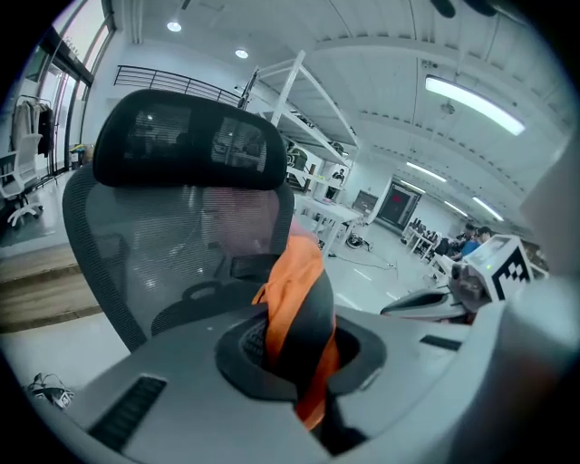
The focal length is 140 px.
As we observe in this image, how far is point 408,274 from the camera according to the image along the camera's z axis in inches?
98.09

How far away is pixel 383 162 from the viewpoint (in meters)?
4.340

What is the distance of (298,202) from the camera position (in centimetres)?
155.2

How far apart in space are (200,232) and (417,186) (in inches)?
270.96

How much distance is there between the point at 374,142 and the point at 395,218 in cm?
394.8

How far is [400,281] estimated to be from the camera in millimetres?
2135

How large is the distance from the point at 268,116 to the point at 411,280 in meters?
3.690

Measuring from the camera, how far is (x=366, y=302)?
4.864 ft

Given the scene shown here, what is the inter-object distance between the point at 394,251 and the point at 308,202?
3629mm

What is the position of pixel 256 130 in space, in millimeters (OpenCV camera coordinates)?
(-73, -206, 242)

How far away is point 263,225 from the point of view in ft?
1.228

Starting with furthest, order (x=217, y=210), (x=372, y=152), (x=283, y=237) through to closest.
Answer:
(x=372, y=152) > (x=283, y=237) > (x=217, y=210)

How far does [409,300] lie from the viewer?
5.65 inches

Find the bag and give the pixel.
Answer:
[294,294]

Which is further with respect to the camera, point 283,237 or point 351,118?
point 351,118

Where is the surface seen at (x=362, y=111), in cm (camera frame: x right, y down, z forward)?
(154.8, -258.8, 225.1)

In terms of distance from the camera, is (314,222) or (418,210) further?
(418,210)

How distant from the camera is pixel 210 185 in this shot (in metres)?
0.249
